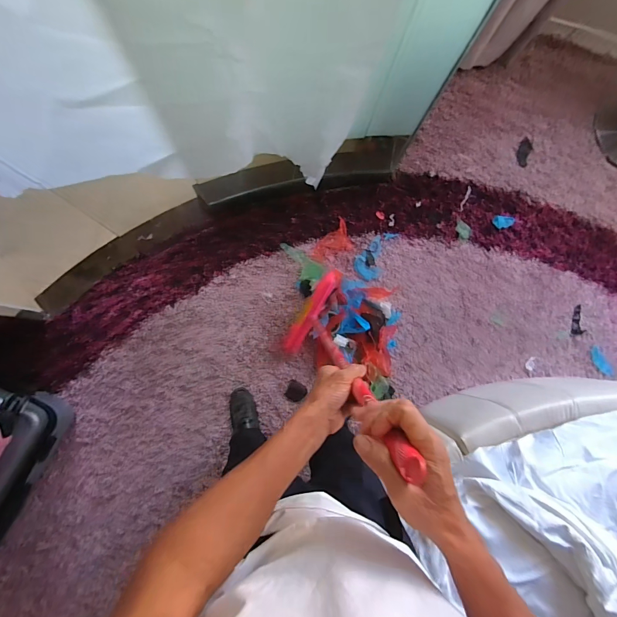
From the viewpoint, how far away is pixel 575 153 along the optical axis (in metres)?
1.417

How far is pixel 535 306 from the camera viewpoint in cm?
132.5

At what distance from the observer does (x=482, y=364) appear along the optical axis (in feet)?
4.188

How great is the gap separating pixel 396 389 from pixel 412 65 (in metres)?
0.995

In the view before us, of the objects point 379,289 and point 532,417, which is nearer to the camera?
point 532,417

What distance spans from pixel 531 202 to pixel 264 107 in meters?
1.231

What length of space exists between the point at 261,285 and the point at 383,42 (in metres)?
0.809

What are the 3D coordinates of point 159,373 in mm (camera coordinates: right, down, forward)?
(-537, 235, 1186)

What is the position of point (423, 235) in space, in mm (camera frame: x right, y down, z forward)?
(460, -294, 1315)

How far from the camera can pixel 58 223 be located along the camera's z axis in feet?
4.033

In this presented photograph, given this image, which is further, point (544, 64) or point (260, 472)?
point (544, 64)

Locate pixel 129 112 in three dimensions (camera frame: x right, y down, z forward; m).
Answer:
(-0.315, -0.346, 0.580)

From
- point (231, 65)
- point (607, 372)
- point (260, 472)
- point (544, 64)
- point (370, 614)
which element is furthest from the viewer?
point (544, 64)

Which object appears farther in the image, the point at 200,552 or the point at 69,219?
the point at 69,219

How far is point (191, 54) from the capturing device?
513mm

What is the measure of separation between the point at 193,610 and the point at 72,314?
1207 millimetres

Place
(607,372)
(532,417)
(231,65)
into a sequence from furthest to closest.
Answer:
(607,372) > (532,417) > (231,65)

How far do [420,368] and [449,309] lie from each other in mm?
260

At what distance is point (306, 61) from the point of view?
61.5cm

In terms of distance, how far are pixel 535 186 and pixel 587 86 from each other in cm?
57.5

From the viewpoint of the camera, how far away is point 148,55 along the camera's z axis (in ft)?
1.642

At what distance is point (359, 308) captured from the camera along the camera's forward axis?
1.228 m

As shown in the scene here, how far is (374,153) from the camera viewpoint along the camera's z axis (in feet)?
4.438
